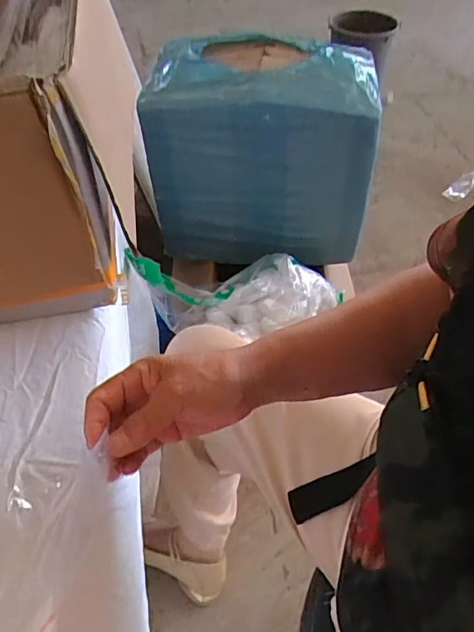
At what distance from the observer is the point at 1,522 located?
352mm

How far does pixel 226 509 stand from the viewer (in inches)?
30.92

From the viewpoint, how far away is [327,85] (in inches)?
33.40

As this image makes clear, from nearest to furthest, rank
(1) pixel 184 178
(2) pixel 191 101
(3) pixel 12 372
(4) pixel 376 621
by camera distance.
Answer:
1. (4) pixel 376 621
2. (3) pixel 12 372
3. (2) pixel 191 101
4. (1) pixel 184 178

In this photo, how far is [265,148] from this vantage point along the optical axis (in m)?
0.91

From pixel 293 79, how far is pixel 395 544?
766mm

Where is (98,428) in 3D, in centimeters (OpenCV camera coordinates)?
(-9.2, 7.4, 33.3)

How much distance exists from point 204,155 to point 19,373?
61.4 cm

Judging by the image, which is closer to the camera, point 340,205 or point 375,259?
point 340,205

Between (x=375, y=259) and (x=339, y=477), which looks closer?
(x=339, y=477)

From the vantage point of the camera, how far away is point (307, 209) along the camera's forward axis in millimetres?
1030

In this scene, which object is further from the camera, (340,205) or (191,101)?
(340,205)

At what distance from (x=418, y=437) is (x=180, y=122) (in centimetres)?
75.8

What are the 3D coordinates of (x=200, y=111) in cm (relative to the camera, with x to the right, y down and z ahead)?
(-6.3, -35.1, 86.5)

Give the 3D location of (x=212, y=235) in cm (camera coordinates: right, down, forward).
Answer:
(-5.3, -17.4, 109.3)

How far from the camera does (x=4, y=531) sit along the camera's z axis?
349mm

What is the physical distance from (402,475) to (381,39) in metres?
2.34

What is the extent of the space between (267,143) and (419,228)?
0.89 metres

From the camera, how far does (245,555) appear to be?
933mm

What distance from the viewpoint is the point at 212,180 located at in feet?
3.16

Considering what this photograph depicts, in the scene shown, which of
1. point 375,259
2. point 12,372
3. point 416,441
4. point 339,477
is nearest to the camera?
point 416,441

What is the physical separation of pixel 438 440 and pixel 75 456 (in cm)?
26.9

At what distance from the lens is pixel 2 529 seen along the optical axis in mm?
350
